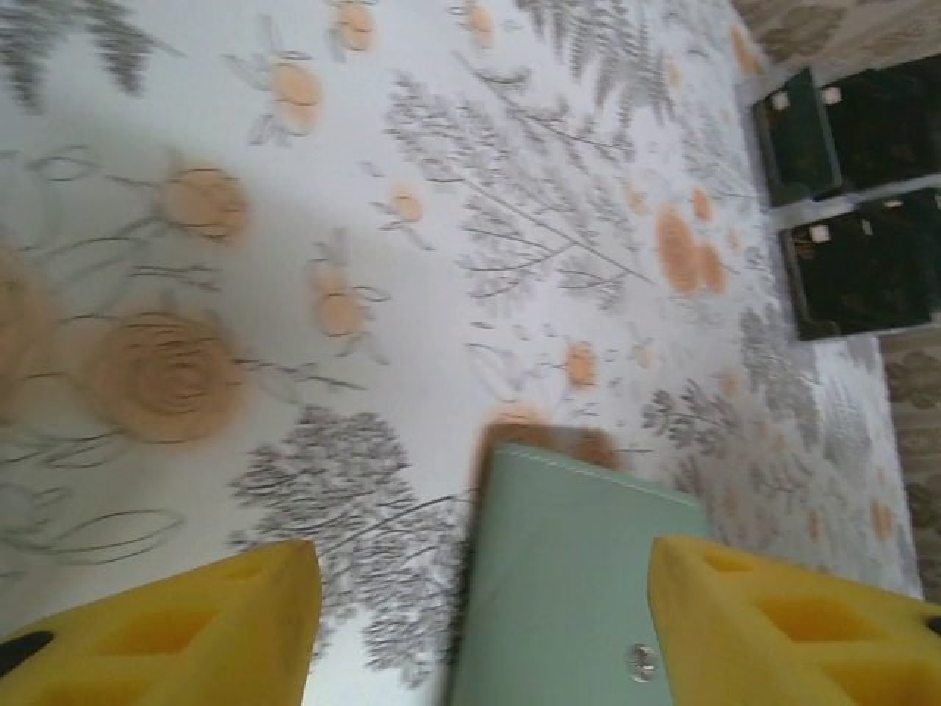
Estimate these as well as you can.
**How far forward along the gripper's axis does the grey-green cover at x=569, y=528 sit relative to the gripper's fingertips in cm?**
6 cm

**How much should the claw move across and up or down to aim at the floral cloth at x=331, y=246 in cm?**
4 cm to the left and 3 cm up

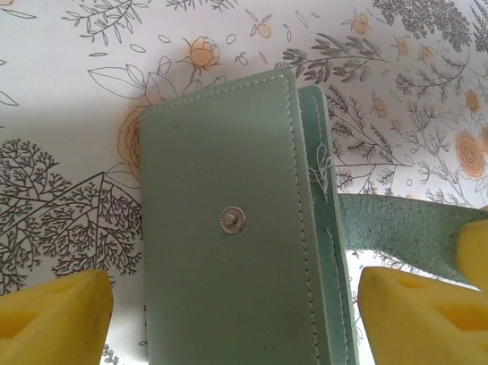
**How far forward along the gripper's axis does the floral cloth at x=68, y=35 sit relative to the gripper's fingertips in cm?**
9 cm

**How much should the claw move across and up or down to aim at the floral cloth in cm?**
7 cm to the left and 5 cm up

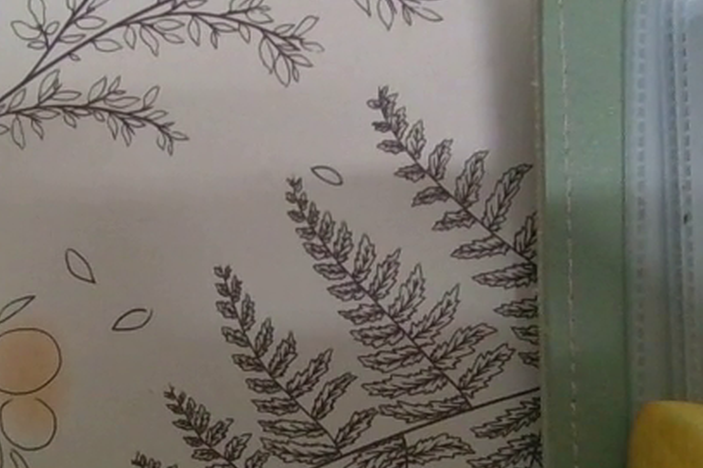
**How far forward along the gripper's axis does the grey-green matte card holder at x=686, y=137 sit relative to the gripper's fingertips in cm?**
2 cm

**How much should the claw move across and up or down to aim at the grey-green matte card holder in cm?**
6 cm to the right and 4 cm up

